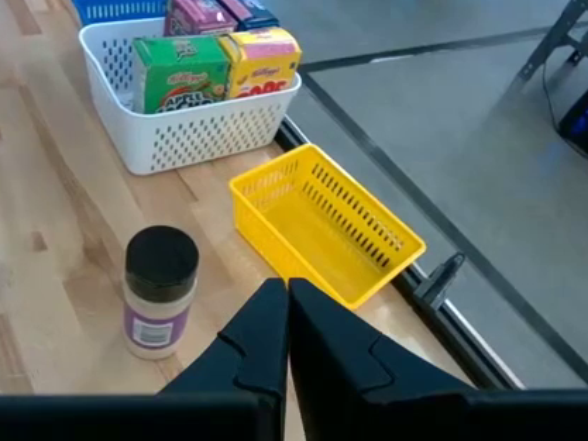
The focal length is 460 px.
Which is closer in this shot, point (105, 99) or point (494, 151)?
point (105, 99)

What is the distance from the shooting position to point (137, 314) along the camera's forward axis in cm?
28.8

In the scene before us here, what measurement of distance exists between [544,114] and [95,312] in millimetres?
2660

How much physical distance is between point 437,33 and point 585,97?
91.1 cm

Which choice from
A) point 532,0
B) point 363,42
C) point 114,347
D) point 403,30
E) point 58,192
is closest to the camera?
point 114,347

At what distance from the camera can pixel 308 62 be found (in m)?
2.230

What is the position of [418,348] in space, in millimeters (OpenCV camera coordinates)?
(107, 112, 409)

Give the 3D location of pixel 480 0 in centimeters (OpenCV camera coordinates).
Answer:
(126.5, -150.7, 327.7)

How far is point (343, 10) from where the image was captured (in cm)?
267.1

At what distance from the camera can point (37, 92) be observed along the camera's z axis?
479mm

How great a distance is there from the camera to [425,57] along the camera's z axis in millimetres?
2570

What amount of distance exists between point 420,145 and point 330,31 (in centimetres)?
88.1

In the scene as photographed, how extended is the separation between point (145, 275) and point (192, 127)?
0.198 metres

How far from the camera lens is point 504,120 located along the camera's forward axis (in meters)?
2.361

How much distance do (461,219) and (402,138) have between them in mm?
449

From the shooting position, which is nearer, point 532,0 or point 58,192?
point 58,192

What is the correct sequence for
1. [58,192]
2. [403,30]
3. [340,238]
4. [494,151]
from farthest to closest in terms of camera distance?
[403,30], [494,151], [340,238], [58,192]

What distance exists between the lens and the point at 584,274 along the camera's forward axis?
1807mm

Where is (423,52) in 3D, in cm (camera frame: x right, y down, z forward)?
(70.1, -91.7, 259.2)

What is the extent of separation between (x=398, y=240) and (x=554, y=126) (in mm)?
2414

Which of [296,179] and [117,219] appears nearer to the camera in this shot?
[117,219]

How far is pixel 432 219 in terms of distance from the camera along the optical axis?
176.7 cm

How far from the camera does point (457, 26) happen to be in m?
2.926
